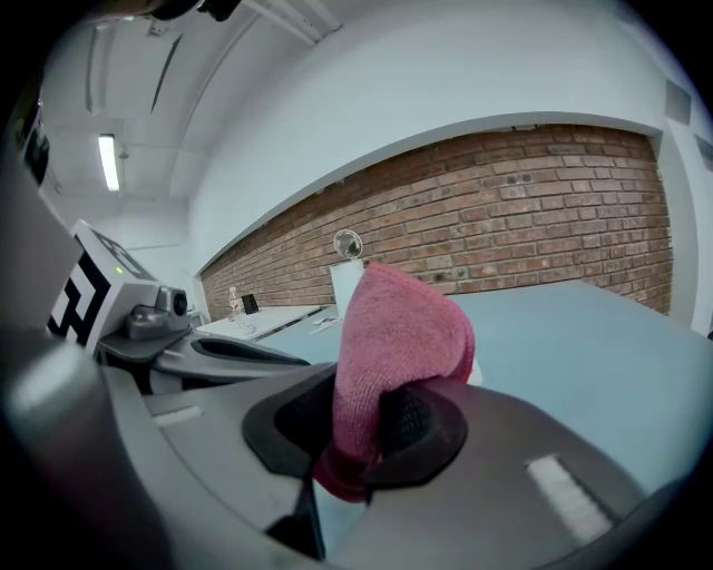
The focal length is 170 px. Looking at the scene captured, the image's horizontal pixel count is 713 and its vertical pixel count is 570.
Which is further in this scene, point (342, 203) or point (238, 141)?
point (238, 141)

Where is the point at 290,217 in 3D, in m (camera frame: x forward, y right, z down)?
(1.082, -0.476, -0.426)

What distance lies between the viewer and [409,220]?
716mm

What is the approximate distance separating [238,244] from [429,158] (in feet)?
5.971

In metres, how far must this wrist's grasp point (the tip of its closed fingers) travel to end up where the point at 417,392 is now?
0.052

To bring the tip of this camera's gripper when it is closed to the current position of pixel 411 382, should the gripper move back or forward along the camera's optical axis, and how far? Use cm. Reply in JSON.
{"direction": "back", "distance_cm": 3.2}

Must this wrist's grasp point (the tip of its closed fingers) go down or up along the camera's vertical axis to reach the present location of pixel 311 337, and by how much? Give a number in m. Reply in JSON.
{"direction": "down", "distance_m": 0.138}

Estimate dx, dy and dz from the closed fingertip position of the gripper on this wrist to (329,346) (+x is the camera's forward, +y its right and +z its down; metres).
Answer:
(0.331, -0.074, 0.131)

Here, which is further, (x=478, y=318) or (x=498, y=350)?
(x=478, y=318)

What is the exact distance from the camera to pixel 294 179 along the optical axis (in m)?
0.836

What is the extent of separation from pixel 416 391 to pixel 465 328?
0.046m

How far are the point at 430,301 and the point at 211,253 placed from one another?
2538 millimetres

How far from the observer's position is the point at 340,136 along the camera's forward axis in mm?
661

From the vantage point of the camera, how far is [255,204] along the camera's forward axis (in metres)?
1.054

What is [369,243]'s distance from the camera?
2.714ft

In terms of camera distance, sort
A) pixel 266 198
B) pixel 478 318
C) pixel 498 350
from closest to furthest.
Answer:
pixel 498 350, pixel 478 318, pixel 266 198

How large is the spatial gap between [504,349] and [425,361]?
12.04 inches

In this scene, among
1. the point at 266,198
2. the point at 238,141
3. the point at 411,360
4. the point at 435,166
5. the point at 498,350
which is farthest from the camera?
the point at 238,141

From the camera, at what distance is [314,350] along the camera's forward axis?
43.2cm

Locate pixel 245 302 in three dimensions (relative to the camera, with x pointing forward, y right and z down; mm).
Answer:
(1164, -882, 180)

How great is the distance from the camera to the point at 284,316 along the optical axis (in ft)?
3.000

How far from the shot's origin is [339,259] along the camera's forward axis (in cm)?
93.1

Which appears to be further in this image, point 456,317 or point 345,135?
point 345,135

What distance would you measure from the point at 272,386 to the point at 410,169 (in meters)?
0.859

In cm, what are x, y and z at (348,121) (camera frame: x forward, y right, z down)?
(62.8, -5.2, -74.7)

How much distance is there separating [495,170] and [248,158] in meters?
1.636

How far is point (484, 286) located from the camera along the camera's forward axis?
0.600m
